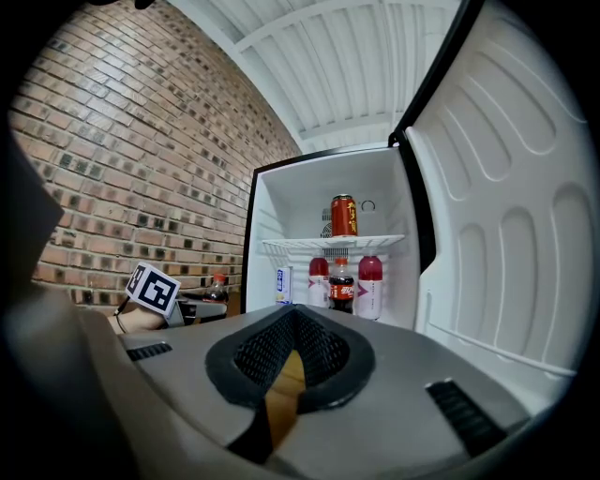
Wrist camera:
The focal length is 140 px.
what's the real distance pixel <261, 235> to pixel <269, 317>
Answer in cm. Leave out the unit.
31.7
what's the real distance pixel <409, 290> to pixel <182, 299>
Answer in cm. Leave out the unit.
43.7
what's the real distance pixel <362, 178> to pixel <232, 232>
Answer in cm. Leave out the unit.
72.9
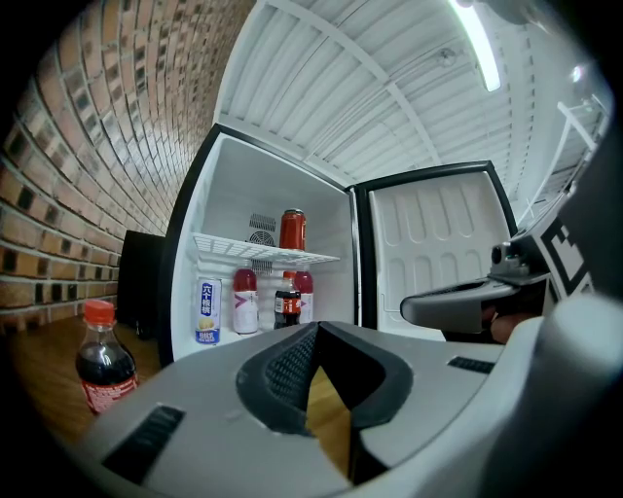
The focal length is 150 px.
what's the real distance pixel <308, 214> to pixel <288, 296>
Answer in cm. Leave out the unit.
32.3
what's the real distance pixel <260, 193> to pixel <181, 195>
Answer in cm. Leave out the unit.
25.5
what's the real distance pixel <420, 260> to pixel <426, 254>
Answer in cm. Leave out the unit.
2.2
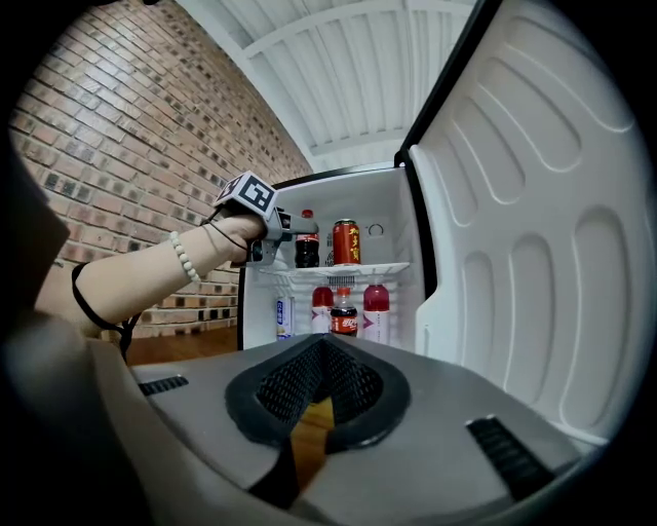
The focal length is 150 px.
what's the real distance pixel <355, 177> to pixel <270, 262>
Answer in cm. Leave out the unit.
25.6
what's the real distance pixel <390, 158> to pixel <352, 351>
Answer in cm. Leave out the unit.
253.0
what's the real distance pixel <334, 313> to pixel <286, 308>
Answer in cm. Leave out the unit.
14.3
